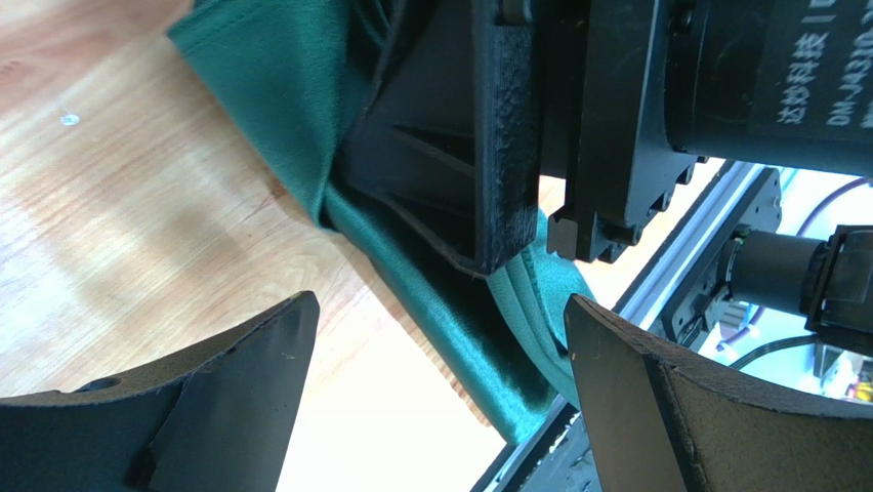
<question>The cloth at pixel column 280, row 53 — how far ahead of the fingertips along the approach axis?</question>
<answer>4.8 cm ahead.</answer>
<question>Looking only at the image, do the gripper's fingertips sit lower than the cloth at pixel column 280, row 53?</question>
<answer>Yes.</answer>
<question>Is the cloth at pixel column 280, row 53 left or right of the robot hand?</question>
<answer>My answer: left.</answer>
